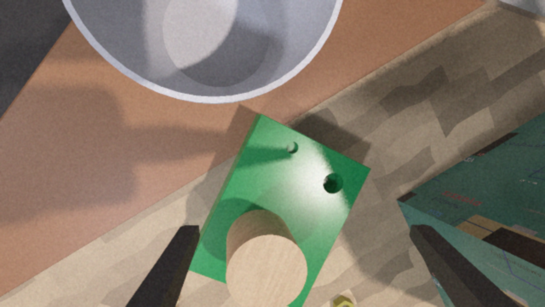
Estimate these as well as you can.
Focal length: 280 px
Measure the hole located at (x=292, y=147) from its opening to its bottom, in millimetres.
4 mm.

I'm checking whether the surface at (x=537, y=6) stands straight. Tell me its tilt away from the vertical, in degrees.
90 deg.

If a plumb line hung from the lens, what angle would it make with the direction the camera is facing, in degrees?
11 deg.

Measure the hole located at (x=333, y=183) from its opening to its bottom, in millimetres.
13 mm.

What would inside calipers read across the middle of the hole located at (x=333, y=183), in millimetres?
12 mm.

